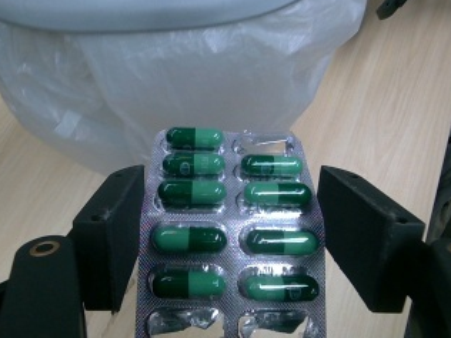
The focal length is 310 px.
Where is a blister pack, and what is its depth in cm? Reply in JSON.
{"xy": [230, 281], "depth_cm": 7.8}
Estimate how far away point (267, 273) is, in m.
0.078
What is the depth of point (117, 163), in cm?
21.5
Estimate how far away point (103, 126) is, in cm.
18.6
